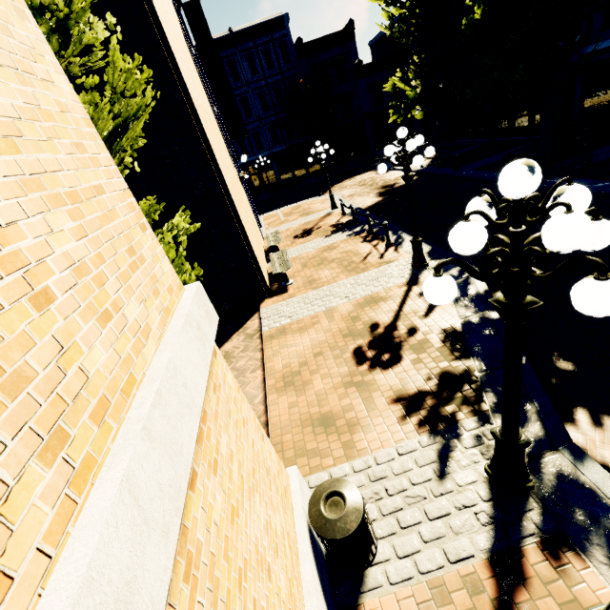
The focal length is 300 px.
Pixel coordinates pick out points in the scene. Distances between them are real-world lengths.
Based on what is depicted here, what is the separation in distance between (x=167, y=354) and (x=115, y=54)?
5.41 metres

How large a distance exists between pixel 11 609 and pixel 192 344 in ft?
4.38

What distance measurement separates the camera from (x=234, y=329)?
30.9ft

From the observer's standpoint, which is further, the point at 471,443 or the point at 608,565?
the point at 471,443

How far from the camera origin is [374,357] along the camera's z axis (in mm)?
6316

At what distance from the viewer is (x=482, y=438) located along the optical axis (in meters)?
4.25

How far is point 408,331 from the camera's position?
671 cm

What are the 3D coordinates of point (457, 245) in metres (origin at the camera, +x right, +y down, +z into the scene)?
(1.08, -0.42, 2.16)

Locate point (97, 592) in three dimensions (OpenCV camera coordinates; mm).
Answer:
(-546, 757, 803)

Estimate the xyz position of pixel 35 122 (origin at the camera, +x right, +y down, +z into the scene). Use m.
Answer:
(-1.22, -0.83, 1.38)

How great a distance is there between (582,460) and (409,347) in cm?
303

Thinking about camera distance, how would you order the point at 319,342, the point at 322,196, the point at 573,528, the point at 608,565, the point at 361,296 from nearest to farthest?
the point at 608,565 → the point at 573,528 → the point at 319,342 → the point at 361,296 → the point at 322,196

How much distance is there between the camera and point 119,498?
3.21ft

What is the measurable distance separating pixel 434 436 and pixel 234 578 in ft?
11.9

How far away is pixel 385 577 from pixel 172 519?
3303 millimetres

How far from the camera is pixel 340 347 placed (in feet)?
22.7

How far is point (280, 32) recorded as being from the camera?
2758 centimetres

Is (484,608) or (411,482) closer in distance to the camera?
(484,608)

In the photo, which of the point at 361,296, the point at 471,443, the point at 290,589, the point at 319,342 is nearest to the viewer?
the point at 290,589

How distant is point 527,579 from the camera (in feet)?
9.86

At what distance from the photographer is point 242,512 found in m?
2.08

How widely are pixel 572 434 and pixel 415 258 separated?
5.62 meters

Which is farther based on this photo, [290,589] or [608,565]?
[608,565]
